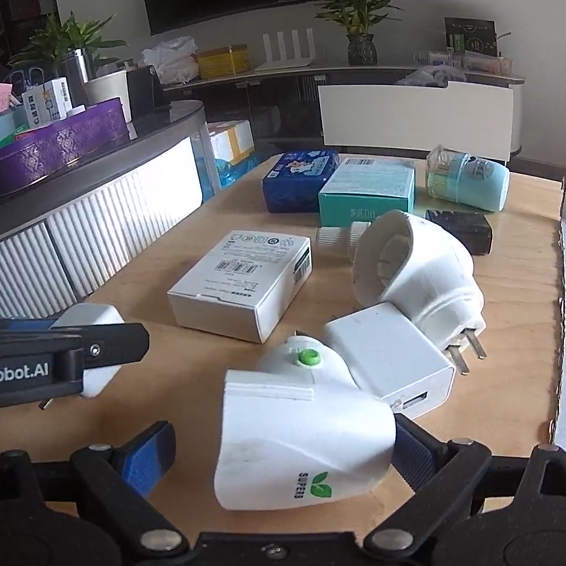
Q1. Which direction, right or left, gets the teal box at <367, 187> over to the white carton at <240, 290>?
A1. left

Q2. Is the white carton at <240, 290> narrow enough to fit between the fingers when they open to 1.7 in?
A2. No.

Q3. Which is it for the white carton at <240, 290> to reach the blue box at <296, 179>: farther from the camera, or closer to it?
A3. farther

Q4. Going from the blue box at <296, 179> to the teal box at <367, 187>, what are the camera-frame left/right, up/down and forward/back distances? Report lengths in inches. Count right and up and forward as positive.
A4. (+2.1, -0.6, -1.2)

Q5. To land on the teal box at <367, 187>, should the white carton at <240, 290> move up or down on screen?
A5. up

